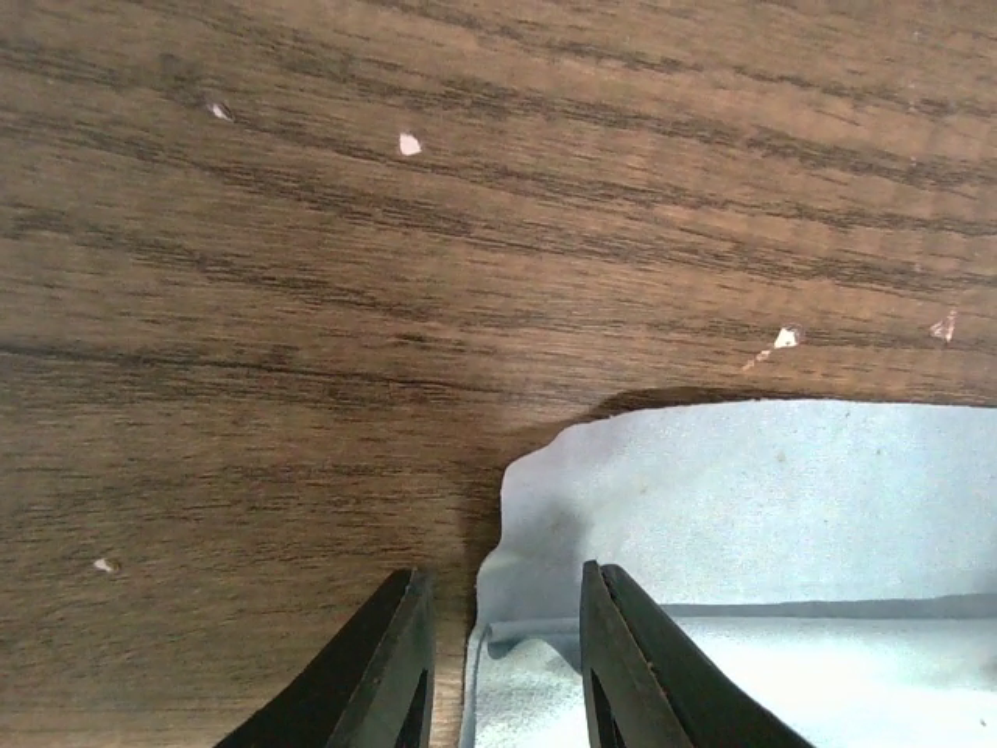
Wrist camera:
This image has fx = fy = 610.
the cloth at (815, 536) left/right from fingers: 5.7 cm right
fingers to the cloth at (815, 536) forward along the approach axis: 1.7 cm
